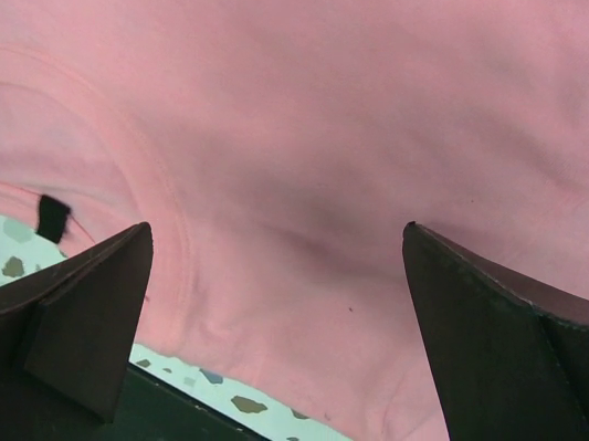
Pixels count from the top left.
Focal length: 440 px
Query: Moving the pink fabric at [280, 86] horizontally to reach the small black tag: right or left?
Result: left
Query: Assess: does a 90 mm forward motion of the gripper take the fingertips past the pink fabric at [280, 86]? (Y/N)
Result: Y
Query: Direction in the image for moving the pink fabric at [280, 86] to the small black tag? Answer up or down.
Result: down
